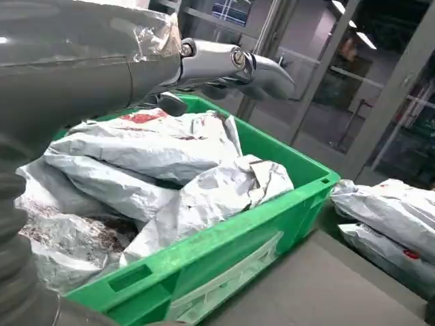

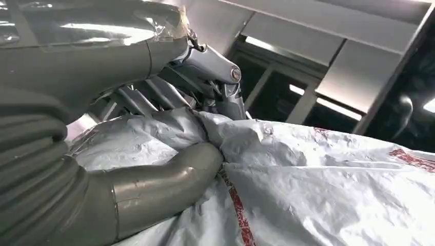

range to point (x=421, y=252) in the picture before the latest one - 346 mm
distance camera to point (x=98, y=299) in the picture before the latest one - 115 mm
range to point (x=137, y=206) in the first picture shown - 239 mm
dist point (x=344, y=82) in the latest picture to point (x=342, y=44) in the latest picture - 364 mm
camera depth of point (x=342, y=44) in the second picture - 2058 mm
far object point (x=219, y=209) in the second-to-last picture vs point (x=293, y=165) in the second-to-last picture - point (x=293, y=165) in the second-to-last picture
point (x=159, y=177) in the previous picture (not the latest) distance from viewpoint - 275 mm
